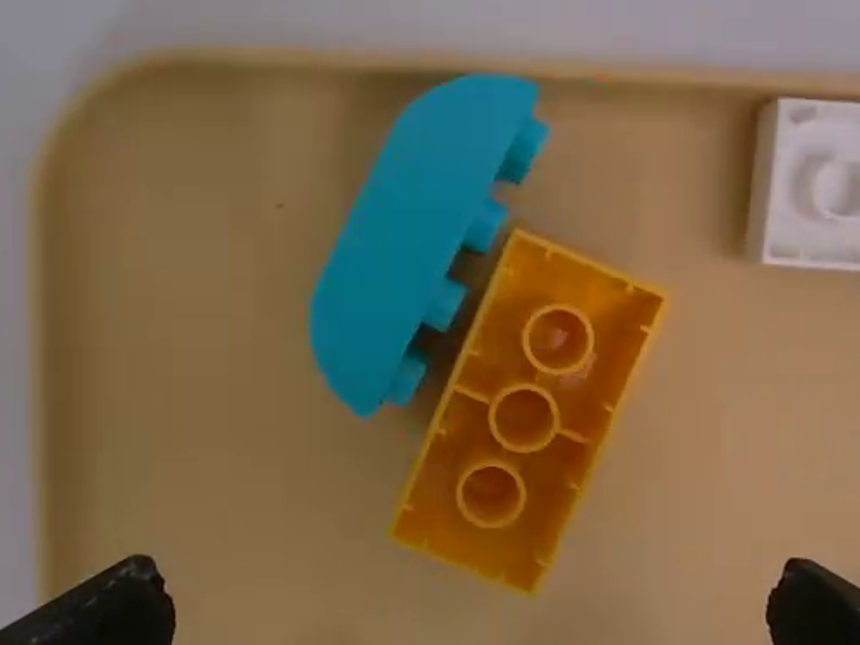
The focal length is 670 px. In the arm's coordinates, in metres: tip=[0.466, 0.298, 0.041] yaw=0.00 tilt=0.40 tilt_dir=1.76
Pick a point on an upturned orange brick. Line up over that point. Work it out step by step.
Upturned orange brick: at (527, 415)
Where the gripper would land: (481, 517)
Error right in the picture ≈ 0.010 m
Error up in the picture ≈ 0.019 m
Picture right, in the arm's axes = (cos(yaw), sin(yaw)) = (cos(0.00), sin(0.00)) = (1.000, 0.000)
Picture up, in the arm's axes = (-sin(yaw), cos(yaw)) = (0.000, 1.000)
Move = error right × picture right + error up × picture up = 0.010 × (1.000, 0.000) + 0.019 × (0.000, 1.000) = (0.010, 0.019) m
Goal = tip + move = (0.466, 0.298) + (0.010, 0.019) = (0.476, 0.317) m
Length of the move = √(0.010² + 0.019²) = 0.021 m
Lined up before moving (within 0.02 m)? 0.021 ≥ 0.02, so no
